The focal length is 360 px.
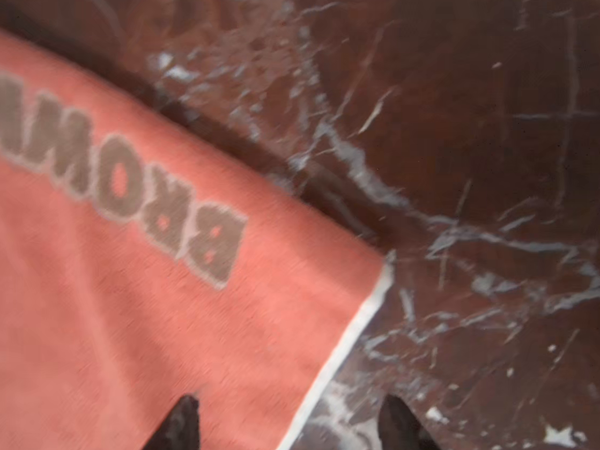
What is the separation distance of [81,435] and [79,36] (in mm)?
196

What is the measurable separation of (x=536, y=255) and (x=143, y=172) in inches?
6.54

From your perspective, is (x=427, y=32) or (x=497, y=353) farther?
(x=497, y=353)

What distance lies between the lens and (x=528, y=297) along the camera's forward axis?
0.499ft

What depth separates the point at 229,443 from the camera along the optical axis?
0.600ft

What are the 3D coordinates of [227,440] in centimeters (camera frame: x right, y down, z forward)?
(-3.6, 9.9, 18.3)

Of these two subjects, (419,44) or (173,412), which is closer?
(173,412)

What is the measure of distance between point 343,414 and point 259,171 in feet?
0.374

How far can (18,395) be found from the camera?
0.203 meters

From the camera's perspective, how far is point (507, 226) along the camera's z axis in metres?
0.148

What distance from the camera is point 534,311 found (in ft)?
0.502

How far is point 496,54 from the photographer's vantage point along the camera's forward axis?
136mm

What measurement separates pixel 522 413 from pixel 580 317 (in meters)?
0.045

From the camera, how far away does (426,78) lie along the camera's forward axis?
0.141 metres

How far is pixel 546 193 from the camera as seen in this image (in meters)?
0.143

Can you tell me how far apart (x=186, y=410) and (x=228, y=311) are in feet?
0.261

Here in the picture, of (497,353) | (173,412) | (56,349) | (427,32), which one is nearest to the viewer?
(173,412)

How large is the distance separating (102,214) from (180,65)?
0.075 meters

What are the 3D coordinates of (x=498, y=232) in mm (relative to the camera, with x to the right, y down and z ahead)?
(79, 2, 149)

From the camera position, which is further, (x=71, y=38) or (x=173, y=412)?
(x=71, y=38)

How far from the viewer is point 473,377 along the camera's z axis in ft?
0.533

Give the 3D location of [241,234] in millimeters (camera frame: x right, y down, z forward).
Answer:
(-25, 4, 152)

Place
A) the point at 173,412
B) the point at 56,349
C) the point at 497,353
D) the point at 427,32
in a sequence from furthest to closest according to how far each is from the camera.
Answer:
the point at 56,349
the point at 497,353
the point at 427,32
the point at 173,412
